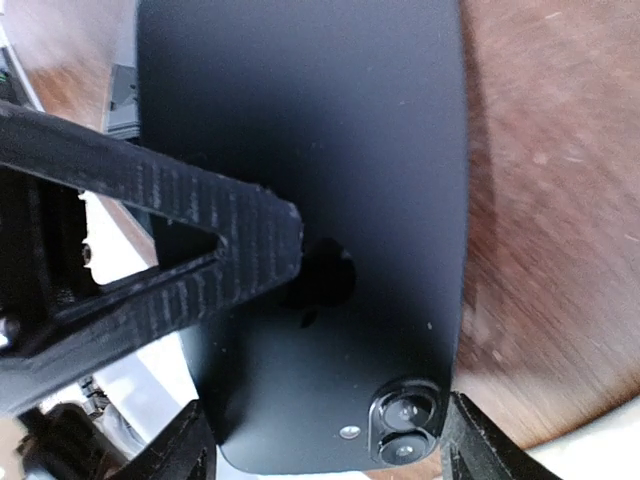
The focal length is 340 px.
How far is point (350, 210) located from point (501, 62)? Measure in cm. 5.0
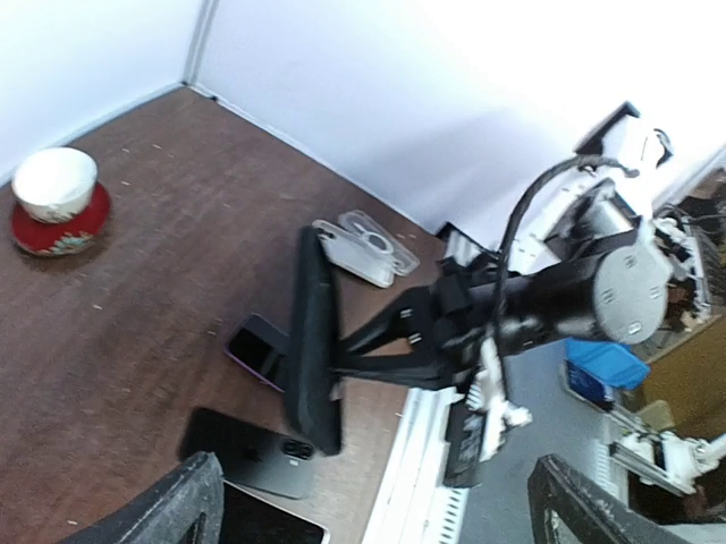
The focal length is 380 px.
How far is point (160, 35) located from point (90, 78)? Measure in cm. 18.2
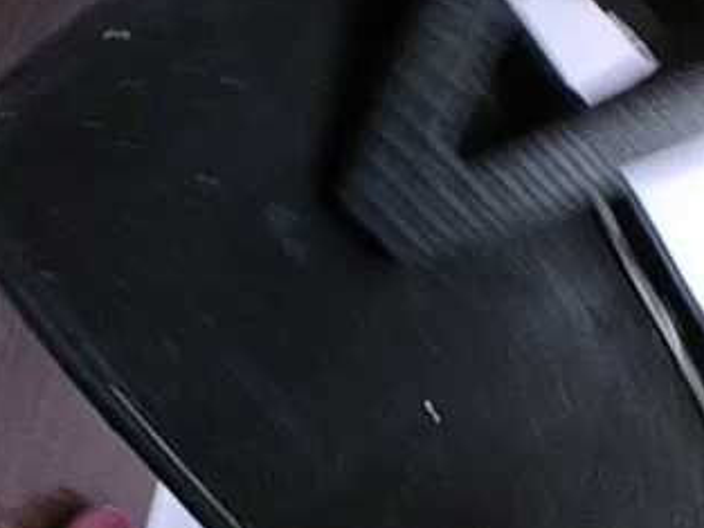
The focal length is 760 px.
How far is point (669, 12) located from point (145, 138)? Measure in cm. 8.3
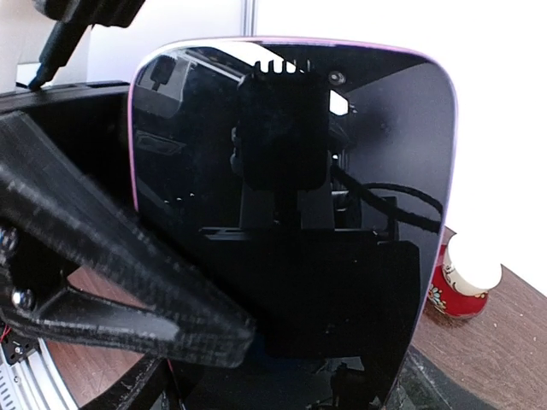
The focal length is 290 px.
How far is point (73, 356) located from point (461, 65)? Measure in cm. 79.6
